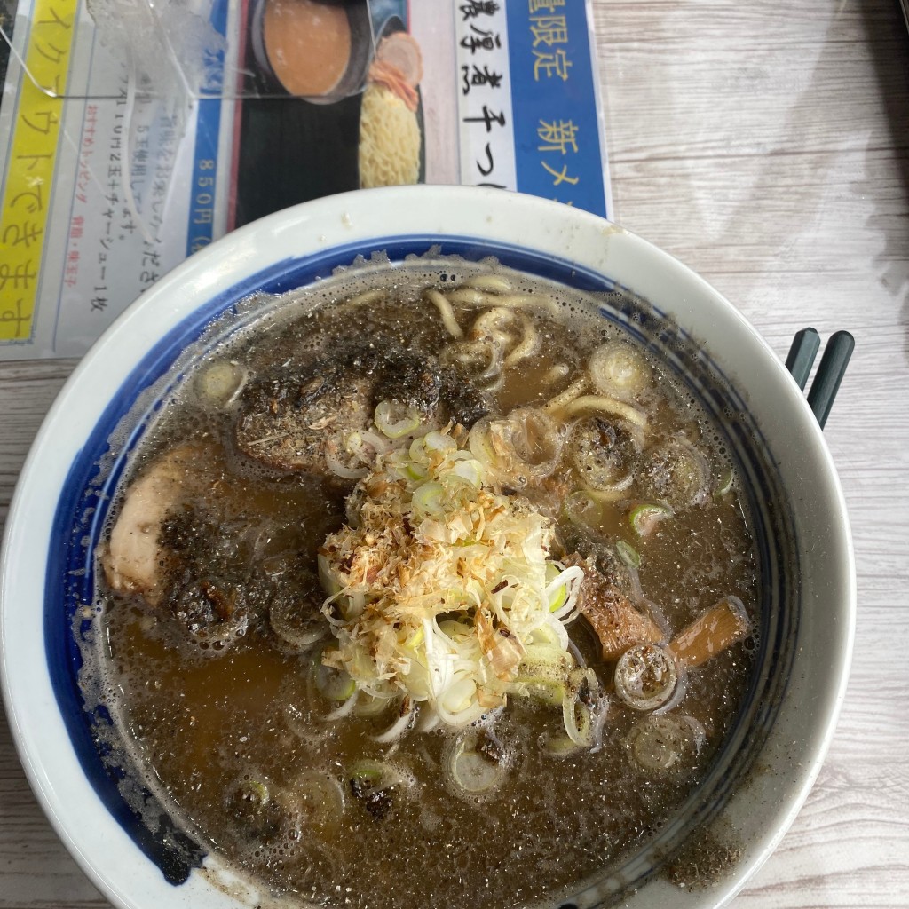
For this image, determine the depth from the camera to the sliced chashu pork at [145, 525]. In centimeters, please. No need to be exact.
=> 27 cm
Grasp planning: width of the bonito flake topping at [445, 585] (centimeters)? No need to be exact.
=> 6 cm
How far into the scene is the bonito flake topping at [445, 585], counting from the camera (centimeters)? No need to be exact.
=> 24 cm
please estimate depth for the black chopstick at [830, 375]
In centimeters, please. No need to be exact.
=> 27 cm
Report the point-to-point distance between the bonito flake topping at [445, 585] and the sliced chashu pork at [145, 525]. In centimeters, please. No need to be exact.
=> 8 cm
